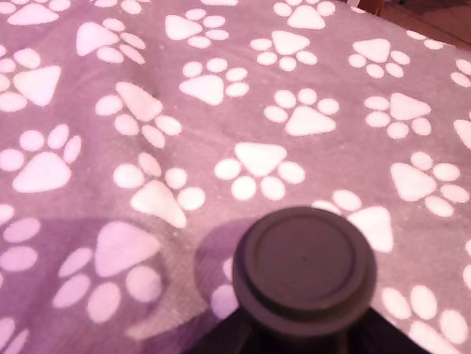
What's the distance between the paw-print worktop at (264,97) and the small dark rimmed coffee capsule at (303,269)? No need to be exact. 119 mm
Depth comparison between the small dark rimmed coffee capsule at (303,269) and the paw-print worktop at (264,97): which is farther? the paw-print worktop
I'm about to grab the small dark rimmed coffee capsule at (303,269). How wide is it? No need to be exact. 34 mm
